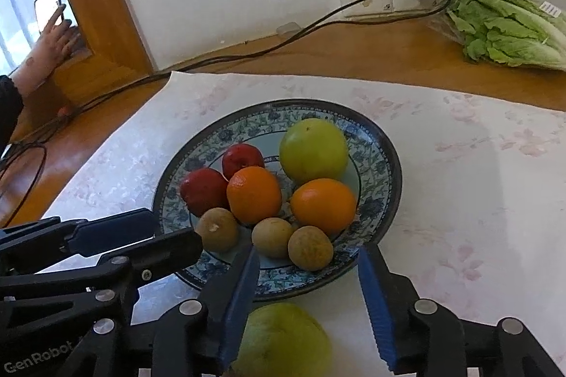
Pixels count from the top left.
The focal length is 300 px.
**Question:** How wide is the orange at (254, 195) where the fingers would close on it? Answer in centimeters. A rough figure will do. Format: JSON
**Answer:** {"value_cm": 3}

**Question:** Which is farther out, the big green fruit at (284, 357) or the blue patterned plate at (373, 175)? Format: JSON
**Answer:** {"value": "blue patterned plate"}

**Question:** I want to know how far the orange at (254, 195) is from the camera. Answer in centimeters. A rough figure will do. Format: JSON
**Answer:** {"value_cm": 17}

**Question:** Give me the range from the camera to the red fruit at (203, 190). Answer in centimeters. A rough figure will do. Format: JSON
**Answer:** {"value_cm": 18}

